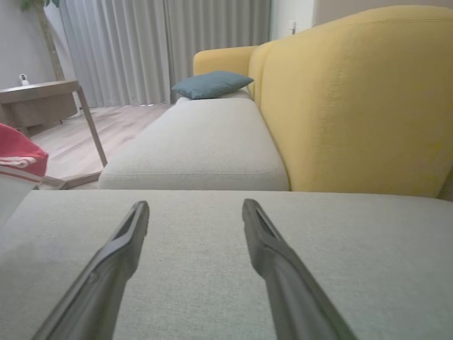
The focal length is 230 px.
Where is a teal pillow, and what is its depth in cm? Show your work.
Location: (205, 86)
Opposite edges: (179, 93), (246, 76)
Apparent size = sqrt((246 - 179)^2 + (93 - 76)^2) = 69 px
Real size ≈ 51.0 cm
Distance = focal length * real size / apparent size = 230 * 51.0 / 69 = 170.0 cm
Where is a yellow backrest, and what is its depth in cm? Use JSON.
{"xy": [371, 81], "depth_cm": 42.0}
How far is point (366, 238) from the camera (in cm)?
31.2
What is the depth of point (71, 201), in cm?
47.3
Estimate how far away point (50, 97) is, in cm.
102.8
